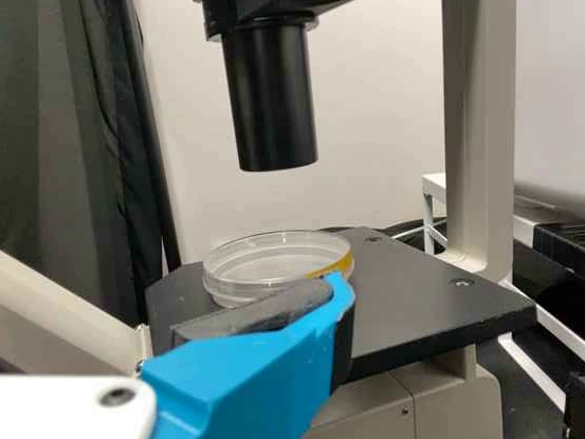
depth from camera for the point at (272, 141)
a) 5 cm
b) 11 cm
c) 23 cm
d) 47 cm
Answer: c
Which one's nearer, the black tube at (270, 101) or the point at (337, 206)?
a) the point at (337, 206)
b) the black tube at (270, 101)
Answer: b
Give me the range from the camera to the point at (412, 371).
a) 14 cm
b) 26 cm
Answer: b
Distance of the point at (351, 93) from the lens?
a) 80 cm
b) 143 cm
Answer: a
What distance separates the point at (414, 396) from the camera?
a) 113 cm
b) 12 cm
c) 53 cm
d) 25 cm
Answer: d
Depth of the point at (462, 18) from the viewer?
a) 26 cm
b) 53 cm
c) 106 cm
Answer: a
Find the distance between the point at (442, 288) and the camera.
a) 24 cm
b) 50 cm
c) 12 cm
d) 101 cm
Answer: a
